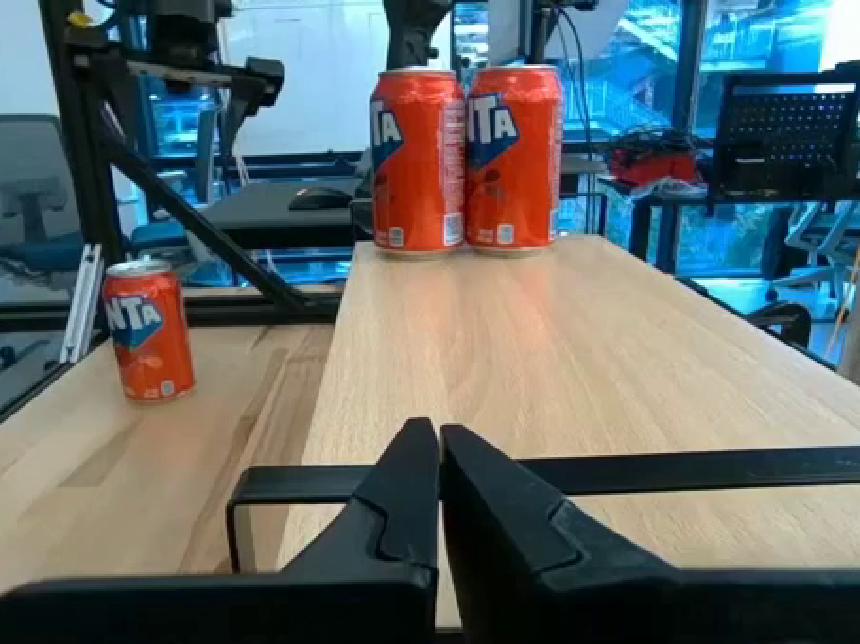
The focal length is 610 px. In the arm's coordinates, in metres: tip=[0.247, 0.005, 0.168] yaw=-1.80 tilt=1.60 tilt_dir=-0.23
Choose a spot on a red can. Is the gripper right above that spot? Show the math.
Red can: at (420, 95)
Spot straight below the gripper: (447, 620)
Gap right in the picture ≈ 0.010 m, after correcting for the viewing angle (in raw pixels, the point is left of the landing spot)
Gap up in the picture ≈ 0.320 m
Picture right, in the arm's axes = (cos(yaw), sin(yaw)) = (cos(-1.80), sin(-1.80)) = (-0.227, -0.974)
Picture up, in the arm's axes = (-sin(yaw), cos(yaw)) = (0.974, -0.227)
Move = gap right × picture right + gap up × picture up = 0.010 × (-0.227, -0.974) + 0.320 × (0.974, -0.227) = (0.309, -0.082) m
Target = tip + move = (0.247, 0.005) + (0.309, -0.082) = (0.556, -0.077) m
Distance to move = √(0.309² + (-0.082)²) = 0.320 m
Lined up (within 0.02 m)? 0.320 ≥ 0.02, so no
